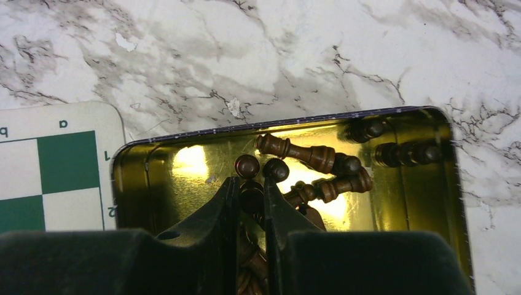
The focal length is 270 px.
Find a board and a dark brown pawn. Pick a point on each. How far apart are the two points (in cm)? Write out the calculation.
Board: at (62, 139), depth ≈ 17.4 cm
Dark brown pawn: at (246, 165), depth ≈ 16.0 cm
Gap across the image ≈ 12.4 cm
Depth gap = 17.4 - 16.0 = 1.4 cm
Distance = √(gap across the image² + depth gap²) = √(12.4² + 1.4²) = 12.5 cm
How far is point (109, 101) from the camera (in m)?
0.18
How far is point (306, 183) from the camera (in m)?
0.18
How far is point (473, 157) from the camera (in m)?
0.19
